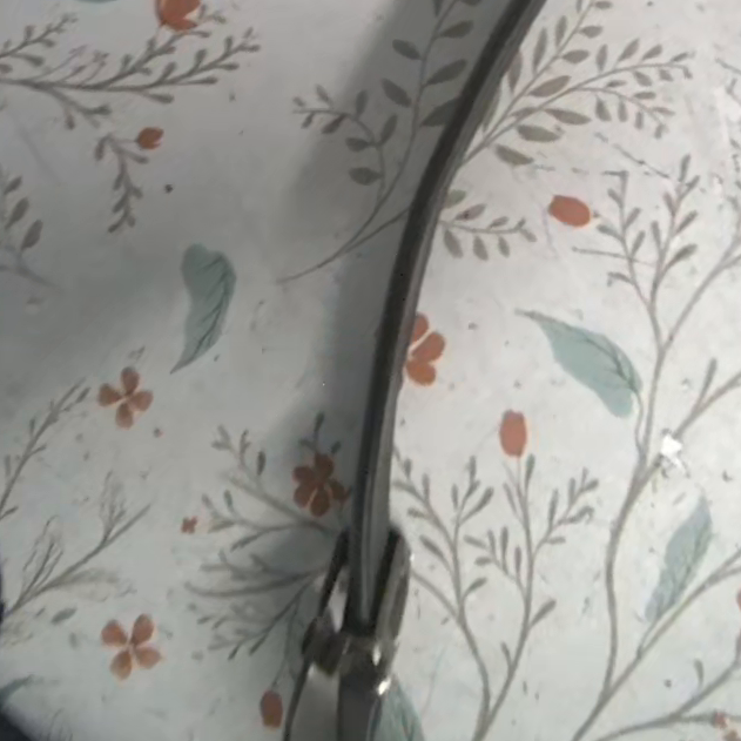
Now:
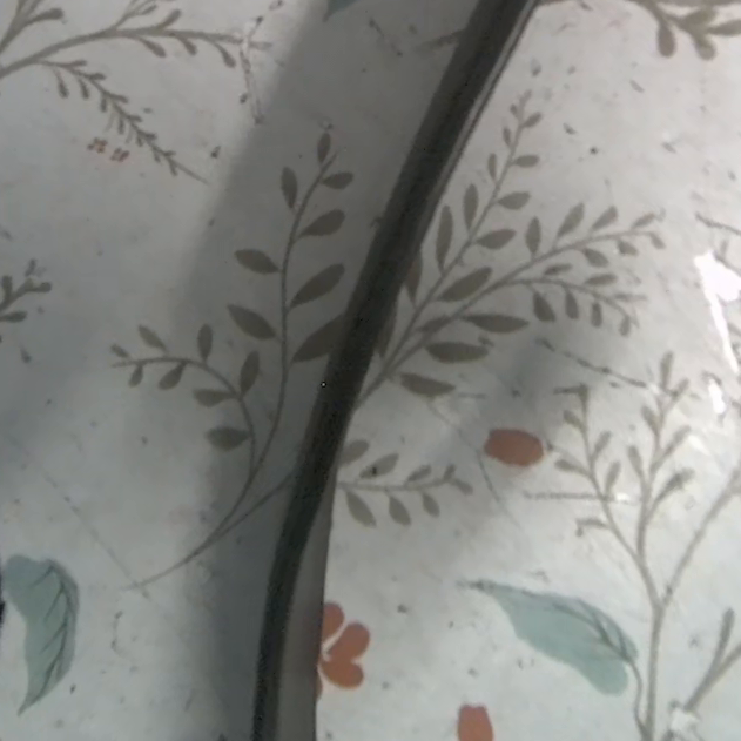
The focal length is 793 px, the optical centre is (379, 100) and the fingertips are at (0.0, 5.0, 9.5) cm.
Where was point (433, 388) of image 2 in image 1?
[518, 158]
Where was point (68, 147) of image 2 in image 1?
out of view
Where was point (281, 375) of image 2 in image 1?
[410, 134]
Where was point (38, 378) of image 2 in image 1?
[237, 114]
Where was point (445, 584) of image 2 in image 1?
[506, 310]
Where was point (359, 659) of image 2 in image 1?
[435, 362]
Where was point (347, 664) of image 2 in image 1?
[425, 365]
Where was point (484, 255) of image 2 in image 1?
[565, 66]
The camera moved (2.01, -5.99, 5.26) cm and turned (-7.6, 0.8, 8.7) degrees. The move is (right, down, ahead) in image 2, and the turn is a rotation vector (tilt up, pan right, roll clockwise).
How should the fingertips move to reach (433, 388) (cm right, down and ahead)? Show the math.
Match in image 1: (518, 158)
Lens distortion: small
Without the rotation = (518, 158) rotated by (7.6, -0.8, -8.7) degrees = (506, 32)
Parallax in y = 32 - 388 = -356 px
Pixels from centre = 32 - 100 = -68 px
Depth = (focal length * move down - pixels from centre * move ahead) / parallax = (793 * (-5.99) - (-68) * 5.26) / (-356) = (-4750.07 - (-357.68)) / (-356) = -4392.39 / (-356) = 12.3 cm
Right of the camera ≈ 0.9 cm
Down from the camera ≈ 4.2 cm
Offset = (right, down, depth) - fingertips = (0.9, 4.2, 12.3) - (0.0, 5.0, 9.5) = (0.9, -0.8, 2.8) cm
Between the fingers? no
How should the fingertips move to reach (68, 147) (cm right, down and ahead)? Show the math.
Match in image 1: out of view, so can't triangulate
Depth ≈ 12.7 cm
Right of the camera = (x - centre x) * depth / focal length = (68 - 379) * 12.7 / 793 = -5.0 cm
Down from the camera = (y - centre y) * depth / focal length = (147 - 100) * 12.7 / 793 = 0.8 cm
Offset = (right, down, depth) - fingertips = (-5.0, 0.8, 12.7) - (0.0, 5.0, 9.5) = (-5.0, -4.2, 3.2) cm
Between the fingers? no
